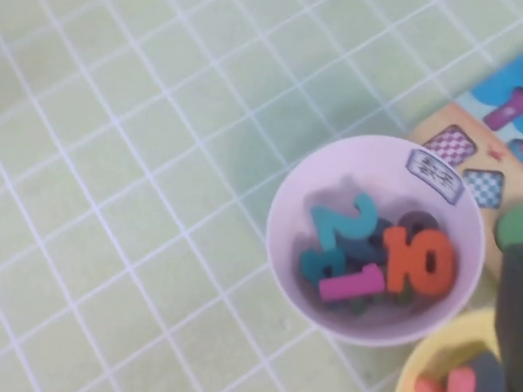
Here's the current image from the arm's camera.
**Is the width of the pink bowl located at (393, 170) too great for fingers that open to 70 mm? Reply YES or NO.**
YES

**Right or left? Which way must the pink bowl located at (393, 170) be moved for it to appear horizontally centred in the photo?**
left

